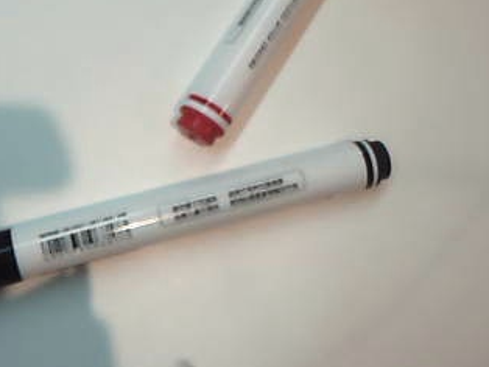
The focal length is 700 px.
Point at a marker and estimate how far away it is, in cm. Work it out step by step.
Pixel: (59, 241)
Edges: (132, 194), (145, 243)
Apparent span = √((145 - 132)² + (243 - 194)²) = 51 px
Actual span ≈ 1.4 cm
Depth = focal length × actual span / apparent span = 700 × 1.4 / 51 = 19.2 cm
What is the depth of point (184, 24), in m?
0.220
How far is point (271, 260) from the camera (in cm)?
21.8
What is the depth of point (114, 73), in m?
0.213
